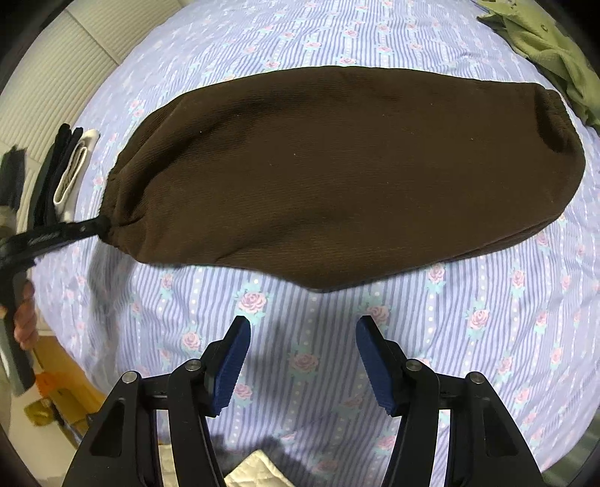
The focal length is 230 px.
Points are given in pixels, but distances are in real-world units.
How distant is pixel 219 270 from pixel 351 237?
11.5 centimetres

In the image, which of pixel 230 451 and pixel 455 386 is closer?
pixel 455 386

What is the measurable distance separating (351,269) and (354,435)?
15.1 cm

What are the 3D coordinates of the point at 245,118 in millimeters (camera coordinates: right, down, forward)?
(-47, -112, 157)

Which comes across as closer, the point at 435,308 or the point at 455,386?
the point at 455,386

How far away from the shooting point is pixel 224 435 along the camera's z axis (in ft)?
0.59

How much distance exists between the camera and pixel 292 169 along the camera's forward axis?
0.17 meters

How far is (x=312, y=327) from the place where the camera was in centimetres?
17.5

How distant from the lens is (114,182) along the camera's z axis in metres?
0.17

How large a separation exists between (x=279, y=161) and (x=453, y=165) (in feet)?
0.47

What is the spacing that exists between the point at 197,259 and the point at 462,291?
0.762 ft

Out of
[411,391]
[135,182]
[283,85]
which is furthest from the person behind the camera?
[135,182]

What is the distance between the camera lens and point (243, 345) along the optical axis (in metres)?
0.10

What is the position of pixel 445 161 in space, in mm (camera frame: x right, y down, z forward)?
(118, -80, 153)

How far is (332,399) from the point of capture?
16.4 cm

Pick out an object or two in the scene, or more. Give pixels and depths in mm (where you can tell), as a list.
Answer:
- bed [469, 330]: 157 mm
- green cloth [555, 49]

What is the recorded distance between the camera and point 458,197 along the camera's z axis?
152 millimetres

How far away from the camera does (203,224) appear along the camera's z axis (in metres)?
0.18
